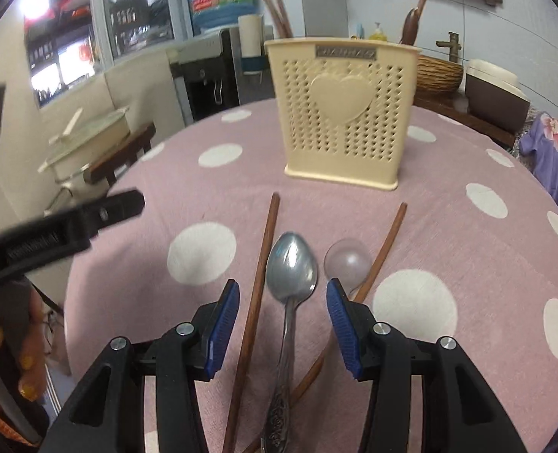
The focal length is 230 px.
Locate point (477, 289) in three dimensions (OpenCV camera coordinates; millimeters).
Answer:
(164, 53, 136)

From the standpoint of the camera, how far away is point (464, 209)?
20.2 centimetres

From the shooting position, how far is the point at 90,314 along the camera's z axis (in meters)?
0.157

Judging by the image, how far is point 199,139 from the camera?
398 millimetres

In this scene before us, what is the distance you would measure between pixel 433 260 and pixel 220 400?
0.192m

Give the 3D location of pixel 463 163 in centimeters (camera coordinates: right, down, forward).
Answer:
(28.4, -9.8, 26.9)

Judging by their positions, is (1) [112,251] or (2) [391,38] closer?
(1) [112,251]

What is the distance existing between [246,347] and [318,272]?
77mm

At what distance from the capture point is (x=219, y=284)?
0.575 feet

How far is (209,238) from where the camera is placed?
213 millimetres

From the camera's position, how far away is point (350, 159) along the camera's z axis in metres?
0.230

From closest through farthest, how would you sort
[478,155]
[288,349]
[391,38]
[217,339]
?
[217,339]
[288,349]
[478,155]
[391,38]

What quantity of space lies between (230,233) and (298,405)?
0.512 feet

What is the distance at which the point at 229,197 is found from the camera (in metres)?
0.255

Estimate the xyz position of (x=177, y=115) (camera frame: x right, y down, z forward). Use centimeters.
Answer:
(-47.8, -51.6, 93.2)

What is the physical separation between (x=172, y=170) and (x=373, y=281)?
1.015 ft

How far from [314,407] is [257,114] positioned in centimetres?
50.4

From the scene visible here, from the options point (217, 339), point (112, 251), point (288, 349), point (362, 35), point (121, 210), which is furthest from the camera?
point (362, 35)

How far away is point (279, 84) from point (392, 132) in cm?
11.8

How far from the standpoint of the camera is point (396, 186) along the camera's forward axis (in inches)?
9.33

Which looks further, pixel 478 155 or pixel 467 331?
pixel 478 155

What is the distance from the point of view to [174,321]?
0.505 ft

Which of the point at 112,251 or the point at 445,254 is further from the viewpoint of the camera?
the point at 112,251
